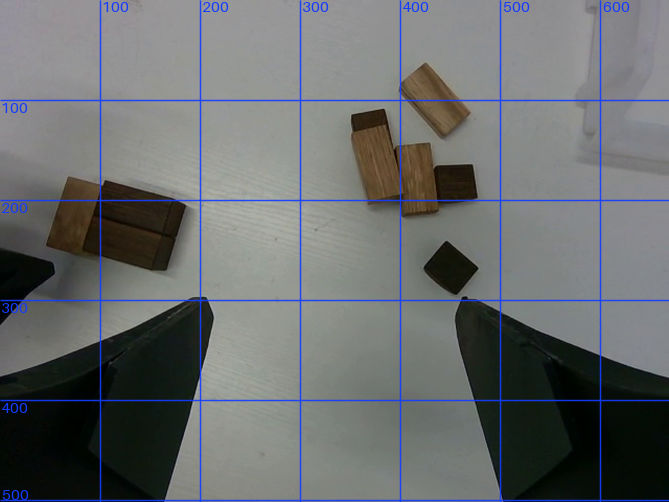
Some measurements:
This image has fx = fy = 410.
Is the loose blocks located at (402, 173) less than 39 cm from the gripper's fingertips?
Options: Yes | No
Yes
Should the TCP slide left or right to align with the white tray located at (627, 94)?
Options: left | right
right
